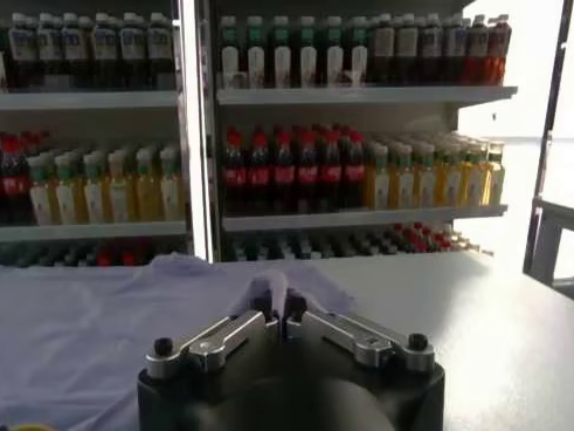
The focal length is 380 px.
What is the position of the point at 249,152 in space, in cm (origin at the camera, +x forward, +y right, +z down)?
(112.7, -11.2, -18.4)

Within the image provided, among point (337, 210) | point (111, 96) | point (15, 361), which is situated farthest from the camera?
point (337, 210)

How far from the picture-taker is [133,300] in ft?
1.555

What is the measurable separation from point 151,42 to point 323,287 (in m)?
0.877

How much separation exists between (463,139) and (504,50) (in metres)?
0.287

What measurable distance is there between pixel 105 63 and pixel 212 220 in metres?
0.520

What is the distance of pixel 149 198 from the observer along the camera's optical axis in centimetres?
109.9

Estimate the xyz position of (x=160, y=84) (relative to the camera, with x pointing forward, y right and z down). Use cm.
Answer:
(106.7, -35.9, -36.9)

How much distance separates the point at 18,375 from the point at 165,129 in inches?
44.92

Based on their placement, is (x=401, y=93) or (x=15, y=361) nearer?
(x=15, y=361)

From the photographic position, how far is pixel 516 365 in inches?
14.39

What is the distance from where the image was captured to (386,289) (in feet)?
1.692

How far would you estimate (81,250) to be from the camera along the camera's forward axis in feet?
4.211

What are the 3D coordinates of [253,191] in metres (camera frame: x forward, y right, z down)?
(1.132, -0.102, -0.070)

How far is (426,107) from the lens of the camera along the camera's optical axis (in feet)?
4.945

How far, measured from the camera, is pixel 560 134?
1893 millimetres

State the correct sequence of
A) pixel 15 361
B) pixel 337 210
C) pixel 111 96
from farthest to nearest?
pixel 337 210, pixel 111 96, pixel 15 361

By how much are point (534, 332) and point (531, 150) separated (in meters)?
1.590

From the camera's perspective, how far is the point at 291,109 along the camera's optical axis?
140.4 centimetres

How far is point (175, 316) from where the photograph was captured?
17.22 inches

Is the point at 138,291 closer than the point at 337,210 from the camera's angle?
Yes

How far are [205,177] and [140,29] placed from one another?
45.4 centimetres

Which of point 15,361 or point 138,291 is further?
point 138,291
